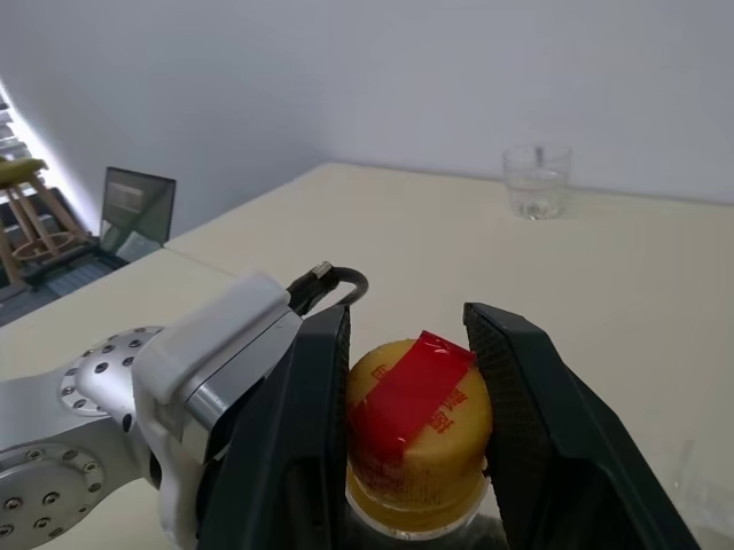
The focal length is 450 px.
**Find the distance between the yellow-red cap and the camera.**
Roughly 7.7 cm.

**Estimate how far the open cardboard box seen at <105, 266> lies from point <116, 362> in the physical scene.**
The camera can't see the open cardboard box from here.

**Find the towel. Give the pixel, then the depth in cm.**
I'd need a view that shows the towel, and this one doesn't.

